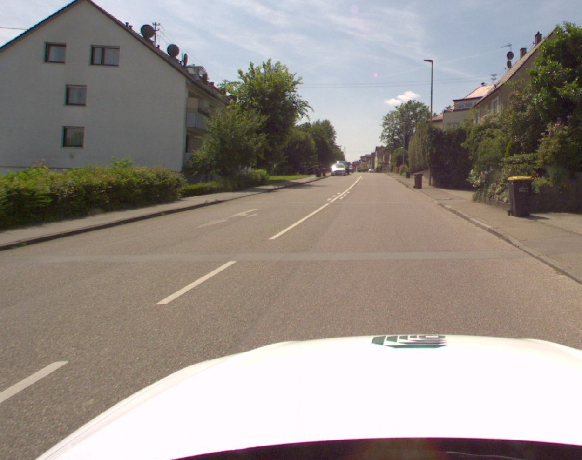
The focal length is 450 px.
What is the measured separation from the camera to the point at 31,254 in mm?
9621

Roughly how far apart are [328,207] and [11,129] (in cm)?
2487

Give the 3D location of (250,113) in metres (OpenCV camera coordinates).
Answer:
(-2.23, -6.97, 28.17)

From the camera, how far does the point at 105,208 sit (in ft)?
50.2

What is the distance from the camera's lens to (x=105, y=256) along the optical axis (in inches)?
357

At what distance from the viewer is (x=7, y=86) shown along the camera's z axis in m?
32.6

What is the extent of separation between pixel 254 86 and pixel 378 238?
28.3 m

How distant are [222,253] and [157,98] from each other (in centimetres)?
2532

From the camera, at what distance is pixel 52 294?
6481 millimetres

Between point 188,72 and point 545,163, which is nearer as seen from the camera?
point 545,163

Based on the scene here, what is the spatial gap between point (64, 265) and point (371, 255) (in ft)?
16.1

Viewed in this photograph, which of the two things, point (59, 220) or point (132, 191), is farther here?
point (132, 191)

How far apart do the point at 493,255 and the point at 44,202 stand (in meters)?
11.0

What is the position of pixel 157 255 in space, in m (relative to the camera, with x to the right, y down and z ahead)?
(-2.18, 0.39, 8.88)

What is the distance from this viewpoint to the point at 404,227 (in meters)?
10.9

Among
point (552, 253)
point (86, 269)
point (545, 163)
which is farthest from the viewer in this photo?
point (545, 163)

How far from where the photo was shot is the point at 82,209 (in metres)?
14.5

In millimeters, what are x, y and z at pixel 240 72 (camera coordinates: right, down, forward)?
(-3656, -12028, 35524)

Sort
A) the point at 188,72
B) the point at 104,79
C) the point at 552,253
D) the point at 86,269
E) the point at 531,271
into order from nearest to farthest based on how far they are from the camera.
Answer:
1. the point at 531,271
2. the point at 552,253
3. the point at 86,269
4. the point at 104,79
5. the point at 188,72

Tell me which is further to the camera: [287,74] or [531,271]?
[287,74]

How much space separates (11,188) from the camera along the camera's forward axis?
1215 cm

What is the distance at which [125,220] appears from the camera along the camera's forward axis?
13.7 meters

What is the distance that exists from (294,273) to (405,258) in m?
1.82
